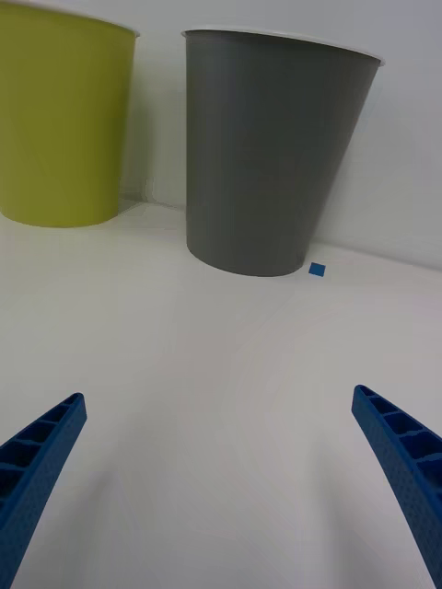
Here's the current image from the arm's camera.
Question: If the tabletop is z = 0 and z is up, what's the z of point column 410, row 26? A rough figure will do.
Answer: 27 cm.

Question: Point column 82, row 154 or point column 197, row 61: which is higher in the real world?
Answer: Point column 197, row 61.

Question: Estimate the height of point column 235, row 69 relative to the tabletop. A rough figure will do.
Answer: 20 cm.

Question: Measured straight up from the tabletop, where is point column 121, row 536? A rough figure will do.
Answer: 0 cm.

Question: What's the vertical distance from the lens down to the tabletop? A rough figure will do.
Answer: 18 cm.

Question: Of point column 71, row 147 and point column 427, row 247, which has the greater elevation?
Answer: Point column 71, row 147.

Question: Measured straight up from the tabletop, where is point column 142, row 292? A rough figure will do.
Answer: 0 cm.

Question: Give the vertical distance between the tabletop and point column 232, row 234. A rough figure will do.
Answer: 5 cm.

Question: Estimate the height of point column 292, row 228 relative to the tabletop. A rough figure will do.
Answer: 6 cm.

